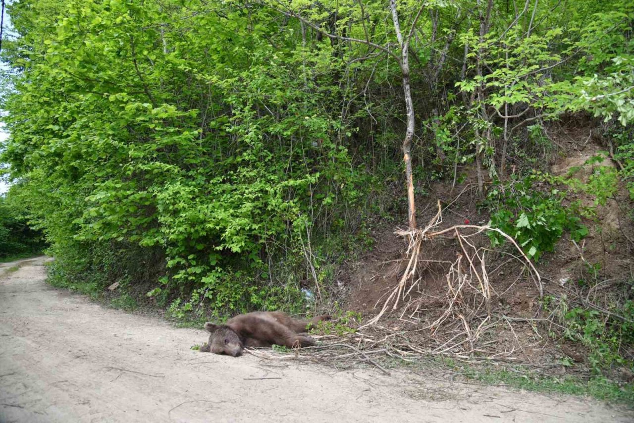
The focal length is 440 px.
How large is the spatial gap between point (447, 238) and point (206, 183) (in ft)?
17.7

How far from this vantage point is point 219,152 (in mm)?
10641

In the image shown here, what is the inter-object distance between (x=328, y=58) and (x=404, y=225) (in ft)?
13.1

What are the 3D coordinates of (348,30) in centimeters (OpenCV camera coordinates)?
(77, -434, 1059)

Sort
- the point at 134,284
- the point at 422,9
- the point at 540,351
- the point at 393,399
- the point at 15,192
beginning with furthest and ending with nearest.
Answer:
the point at 15,192 > the point at 134,284 > the point at 422,9 > the point at 540,351 > the point at 393,399

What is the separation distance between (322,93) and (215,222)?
3.89 meters

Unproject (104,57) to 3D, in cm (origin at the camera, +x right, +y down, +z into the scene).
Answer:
(-466, -338, 968)

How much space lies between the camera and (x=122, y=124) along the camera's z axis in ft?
31.6

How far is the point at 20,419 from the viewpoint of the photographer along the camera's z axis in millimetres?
3951

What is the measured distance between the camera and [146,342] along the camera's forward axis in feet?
23.8

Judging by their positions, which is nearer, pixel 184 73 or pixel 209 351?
pixel 209 351

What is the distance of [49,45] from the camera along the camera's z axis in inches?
373

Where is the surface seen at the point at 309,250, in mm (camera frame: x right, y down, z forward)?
(-166, 851, 9523)

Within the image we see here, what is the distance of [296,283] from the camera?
946 cm

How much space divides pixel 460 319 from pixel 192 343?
175 inches

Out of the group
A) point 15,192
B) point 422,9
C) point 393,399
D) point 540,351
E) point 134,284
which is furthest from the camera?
point 15,192

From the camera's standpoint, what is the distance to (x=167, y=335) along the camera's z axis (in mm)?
7980

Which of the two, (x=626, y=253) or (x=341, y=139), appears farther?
(x=341, y=139)

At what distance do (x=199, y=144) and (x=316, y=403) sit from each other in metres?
7.32

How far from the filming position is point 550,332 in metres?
6.31

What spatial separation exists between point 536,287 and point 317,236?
15.6 feet

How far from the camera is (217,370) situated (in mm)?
5844
